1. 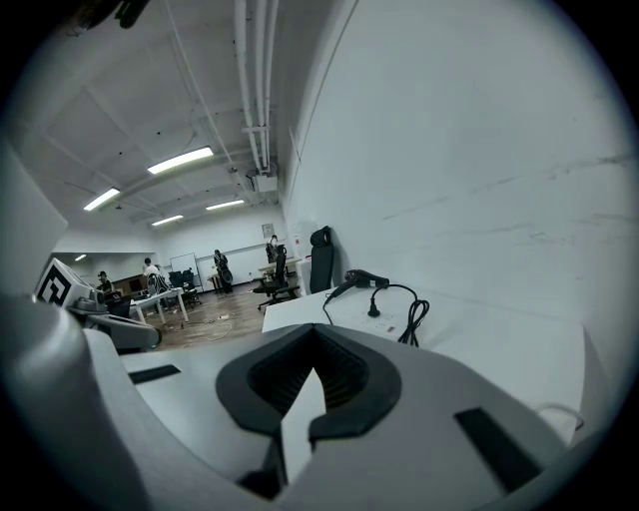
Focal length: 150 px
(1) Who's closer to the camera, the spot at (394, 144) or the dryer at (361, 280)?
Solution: The spot at (394, 144)
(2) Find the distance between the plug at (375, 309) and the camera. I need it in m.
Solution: 0.40 metres
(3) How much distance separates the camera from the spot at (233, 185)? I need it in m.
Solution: 4.11 metres
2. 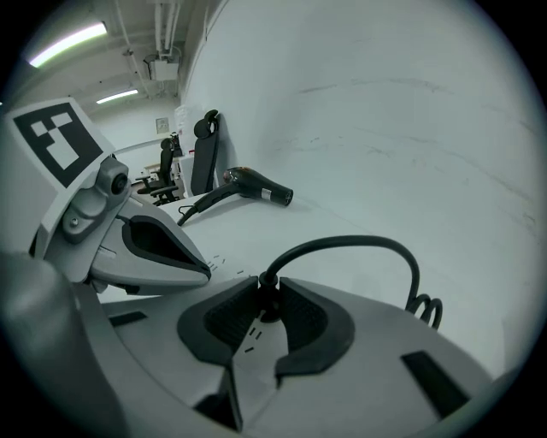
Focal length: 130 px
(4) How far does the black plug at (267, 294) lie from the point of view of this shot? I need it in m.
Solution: 0.10 metres
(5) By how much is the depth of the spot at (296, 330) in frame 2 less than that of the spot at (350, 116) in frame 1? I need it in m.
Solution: 0.58 metres
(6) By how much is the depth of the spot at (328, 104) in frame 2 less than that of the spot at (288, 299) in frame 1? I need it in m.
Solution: 2.56 metres
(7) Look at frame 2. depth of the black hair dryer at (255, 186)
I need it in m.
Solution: 0.35 metres
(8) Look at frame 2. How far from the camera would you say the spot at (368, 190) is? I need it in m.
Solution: 0.23 metres
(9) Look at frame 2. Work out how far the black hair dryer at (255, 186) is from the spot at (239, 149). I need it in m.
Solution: 0.41 metres
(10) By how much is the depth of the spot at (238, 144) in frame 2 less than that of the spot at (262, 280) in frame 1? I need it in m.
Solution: 1.90 metres
